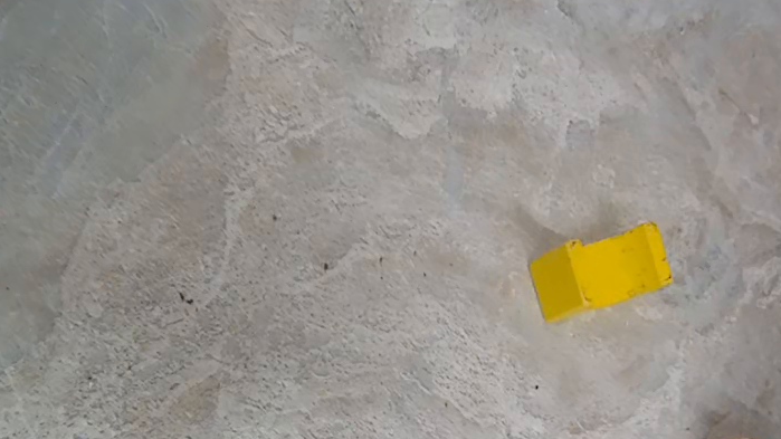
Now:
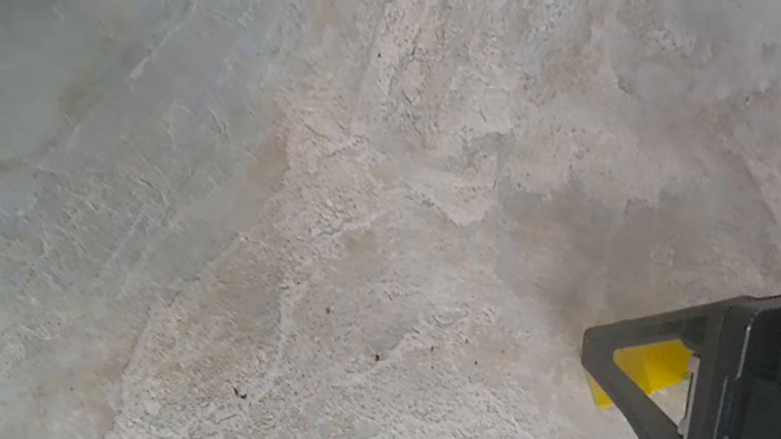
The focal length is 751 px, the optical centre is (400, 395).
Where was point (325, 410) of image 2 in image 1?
[274, 317]
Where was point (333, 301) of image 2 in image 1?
[280, 208]
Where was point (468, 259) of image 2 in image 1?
[415, 172]
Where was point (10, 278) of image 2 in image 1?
out of view
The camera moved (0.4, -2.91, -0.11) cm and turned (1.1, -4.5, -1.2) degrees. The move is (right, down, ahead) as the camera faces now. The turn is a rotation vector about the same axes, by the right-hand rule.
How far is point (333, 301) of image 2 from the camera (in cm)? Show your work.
In image 1: (280, 208)
Lens distortion: small, but non-square pixels can throw off triangulation
Depth by eye ~ 30.6 cm
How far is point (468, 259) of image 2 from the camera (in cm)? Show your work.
In image 1: (415, 172)
Lens distortion: small, but non-square pixels can throw off triangulation
Depth by eye ~ 33.4 cm
